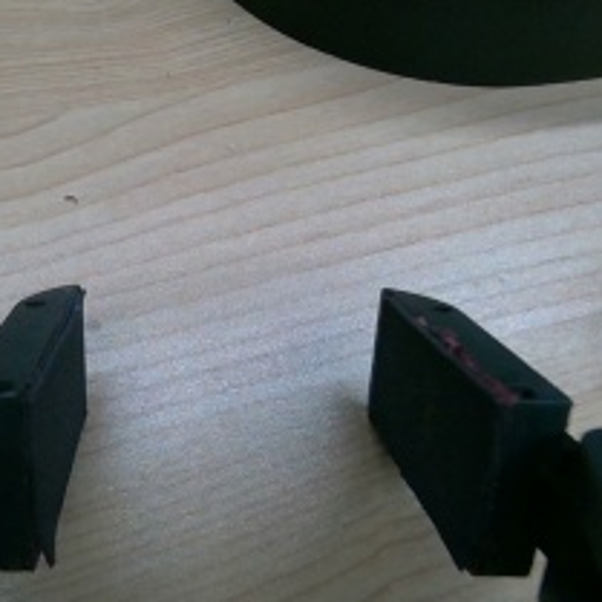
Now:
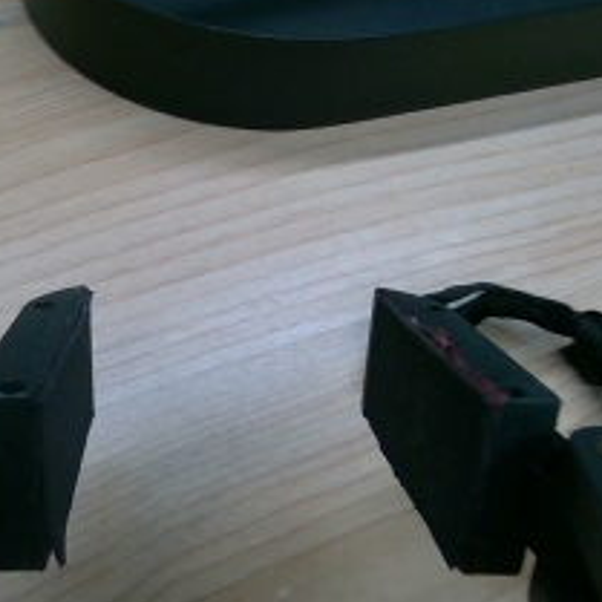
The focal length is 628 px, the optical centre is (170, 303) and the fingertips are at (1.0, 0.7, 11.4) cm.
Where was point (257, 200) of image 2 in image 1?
[473, 163]
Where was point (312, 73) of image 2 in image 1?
[552, 14]
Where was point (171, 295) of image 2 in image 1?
[379, 264]
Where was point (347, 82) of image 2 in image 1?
[590, 26]
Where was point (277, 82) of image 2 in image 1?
[506, 24]
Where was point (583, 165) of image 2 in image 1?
out of view
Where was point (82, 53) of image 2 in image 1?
out of view
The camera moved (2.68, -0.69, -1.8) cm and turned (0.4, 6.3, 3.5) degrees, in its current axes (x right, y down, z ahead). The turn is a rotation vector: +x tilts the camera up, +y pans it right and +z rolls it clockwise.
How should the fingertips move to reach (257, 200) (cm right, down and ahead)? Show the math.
Same point in image 1: (473, 163)
Lens distortion: small
With the camera's turn undone = (473, 163) rotated by (-0.4, -6.3, -3.5) degrees = (383, 158)
Parallax in x = 383 - 257 = 126 px
Pixels from centre = 383 - 170 = 213 px
Depth = (focal length × move right - pixels from centre × move ahead) / parallax = (628 × 2.68 - 213 × (-1.8)) / 126 = (1683.04 - (-383.4)) / 126 = 2066.44 / 126 = 16.4 cm
Right of the camera = (x - centre x) × depth / focal length = (257 - 170) × 16.4 / 628 = 2.3 cm
Down from the camera = (y - centre y) × depth / focal length = (200 - 303) × 16.4 / 628 = -2.7 cm
Offset = (right, down, depth) - fingertips = (2.3, -2.7, 16.4) - (1.0, 0.7, 11.4) = (1.3, -3.4, 5.0) cm
Between the fingers? no
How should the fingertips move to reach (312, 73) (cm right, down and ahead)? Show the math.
Same point in image 1: (552, 14)
Lens distortion: small
With the camera's turn undone = (552, 14) rotated by (-0.4, -6.3, -3.5) degrees = (445, 16)
Parallax in x = 445 - 312 = 133 px
Pixels from centre = 445 - 170 = 275 px
Depth = (focal length × move right - pixels from centre × move ahead) / parallax = (628 × 2.68 - 275 × (-1.8)) / 133 = (1683.04 - (-495)) / 133 = 2178.04 / 133 = 16.4 cm
Right of the camera = (x - centre x) × depth / focal length = (312 - 170) × 16.4 / 628 = 3.7 cm
Down from the camera = (y - centre y) × depth / focal length = (73 - 303) × 16.4 / 628 = -6.0 cm
Offset = (right, down, depth) - fingertips = (3.7, -6.0, 16.4) - (1.0, 0.7, 11.4) = (2.7, -6.7, 5.0) cm
Between the fingers? no
